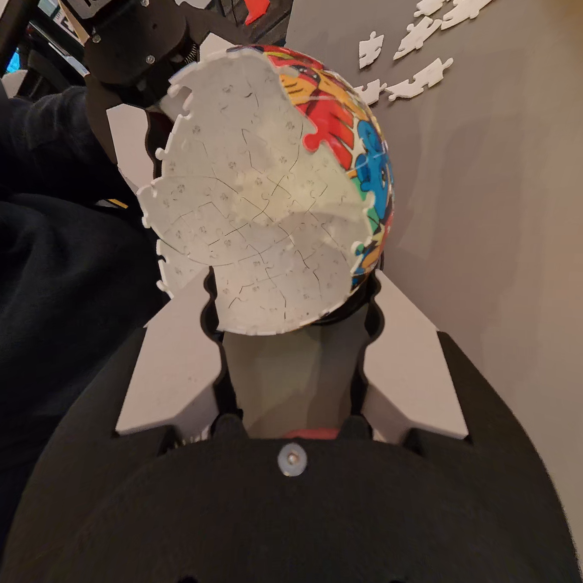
> distance from camera to pixel (112, 18)?
A. 29.4 centimeters B. 52.8 centimeters C. 16.4 centimeters D. 9.2 centimeters
C.
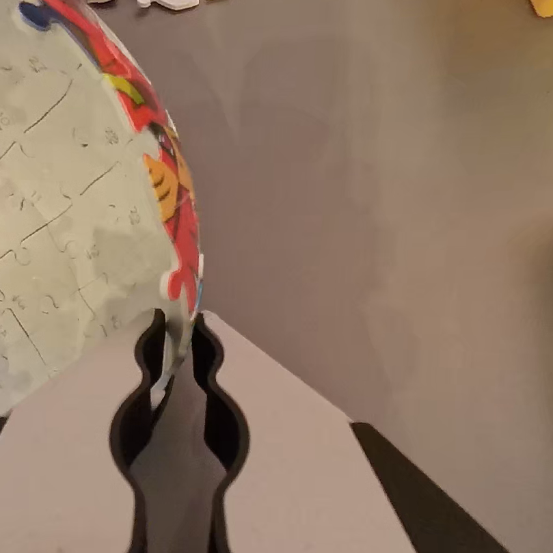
> distance from camera to pixel (201, 322)?
A. 12.5 centimeters B. 21.9 centimeters C. 38.2 centimeters
A.
